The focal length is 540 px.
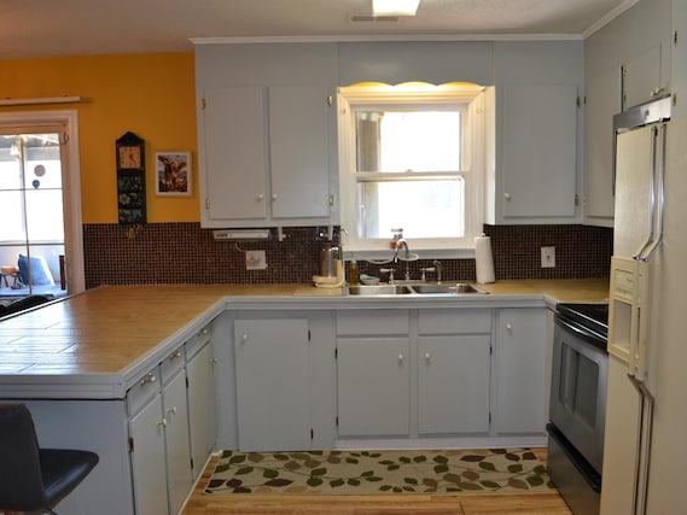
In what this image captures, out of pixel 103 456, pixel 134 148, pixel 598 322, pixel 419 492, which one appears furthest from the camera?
pixel 134 148

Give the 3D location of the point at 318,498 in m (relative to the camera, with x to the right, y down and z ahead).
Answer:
(-0.12, 1.15, 2.57)

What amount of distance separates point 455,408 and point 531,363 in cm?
49

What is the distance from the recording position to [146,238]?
11.4 ft

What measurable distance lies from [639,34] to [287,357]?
2.37 metres

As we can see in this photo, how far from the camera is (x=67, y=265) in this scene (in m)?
3.53

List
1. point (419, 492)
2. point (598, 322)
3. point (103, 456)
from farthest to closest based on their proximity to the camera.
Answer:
point (419, 492) → point (598, 322) → point (103, 456)

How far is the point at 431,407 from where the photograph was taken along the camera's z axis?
302cm

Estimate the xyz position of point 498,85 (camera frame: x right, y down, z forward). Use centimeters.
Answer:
(89, -99, 312)

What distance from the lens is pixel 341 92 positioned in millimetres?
3383

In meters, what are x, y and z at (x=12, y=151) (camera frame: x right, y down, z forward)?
(-2.15, -0.69, 3.49)

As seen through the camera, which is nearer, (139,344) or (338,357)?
(139,344)

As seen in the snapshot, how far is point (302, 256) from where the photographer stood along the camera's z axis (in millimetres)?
3463

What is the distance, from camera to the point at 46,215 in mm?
3507

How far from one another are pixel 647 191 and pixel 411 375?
1671 mm

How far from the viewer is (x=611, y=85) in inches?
110

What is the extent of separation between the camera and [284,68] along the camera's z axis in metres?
3.08

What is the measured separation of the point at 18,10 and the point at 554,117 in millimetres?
2857

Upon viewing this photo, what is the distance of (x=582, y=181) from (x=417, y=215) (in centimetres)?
101

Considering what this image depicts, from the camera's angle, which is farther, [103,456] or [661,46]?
[661,46]

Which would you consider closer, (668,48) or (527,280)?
(668,48)

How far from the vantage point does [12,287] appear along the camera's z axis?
3566mm

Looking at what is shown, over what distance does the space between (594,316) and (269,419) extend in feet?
5.79
